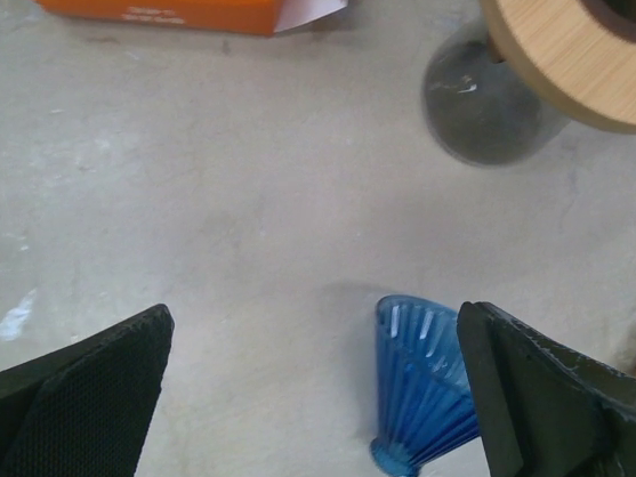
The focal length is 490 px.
> From the camera, how far is pixel <332, 152> in millimeters? Roughly is fine.
297 mm
> depth of pixel <134, 221>
Give it in millimeters. Roughly is fine.
281 mm
> From this vantage point, how far off is pixel <151, 249> in millimeters? Roughly is fine.
281 mm
> How do pixel <407, 288> and pixel <153, 3> compare, which is closer to the camera?
pixel <153, 3>
